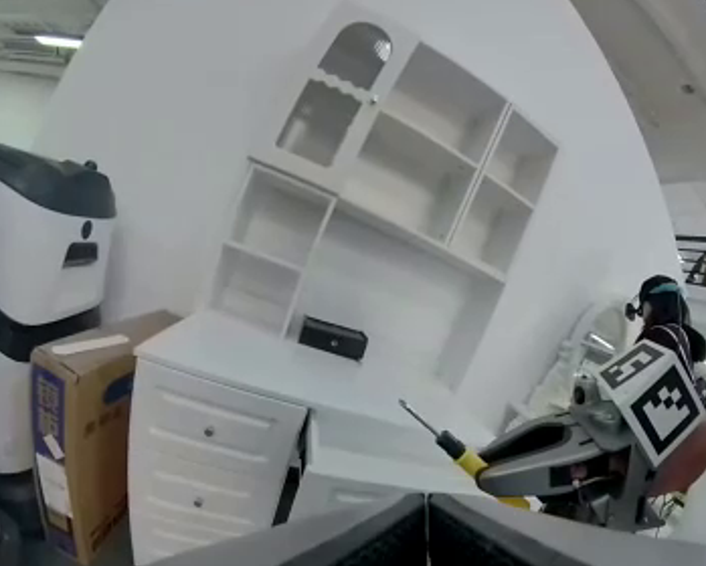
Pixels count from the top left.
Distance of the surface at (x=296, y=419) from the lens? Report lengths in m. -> 0.646
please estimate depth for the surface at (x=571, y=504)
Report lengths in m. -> 0.161
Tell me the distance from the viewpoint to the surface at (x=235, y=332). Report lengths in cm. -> 92.1
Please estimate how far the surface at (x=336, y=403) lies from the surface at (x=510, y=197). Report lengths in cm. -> 96.6
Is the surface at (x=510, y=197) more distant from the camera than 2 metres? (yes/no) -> no
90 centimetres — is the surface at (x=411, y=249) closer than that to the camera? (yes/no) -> no
